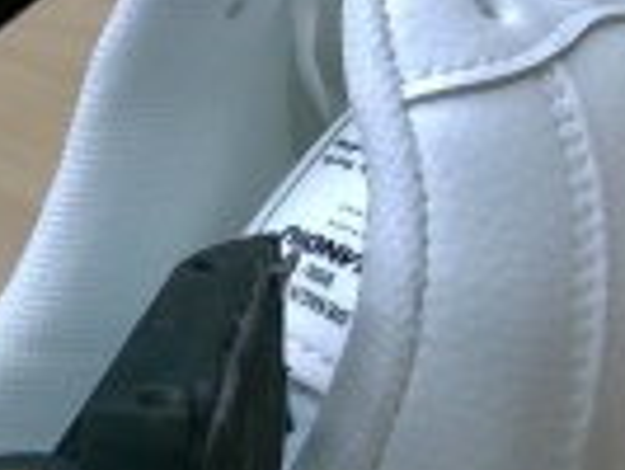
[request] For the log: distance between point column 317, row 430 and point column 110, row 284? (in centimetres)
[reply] roughly 5.6 centimetres
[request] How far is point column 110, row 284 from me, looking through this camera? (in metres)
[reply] Approximately 0.153 metres.
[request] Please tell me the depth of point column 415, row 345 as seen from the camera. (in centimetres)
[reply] It's roughly 10.6 centimetres from the lens.
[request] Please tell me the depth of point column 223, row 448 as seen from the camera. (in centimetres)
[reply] Estimated at 7.4 centimetres.
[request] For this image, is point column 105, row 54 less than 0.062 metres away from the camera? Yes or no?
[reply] No.
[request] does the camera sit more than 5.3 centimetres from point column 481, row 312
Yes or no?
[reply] Yes.
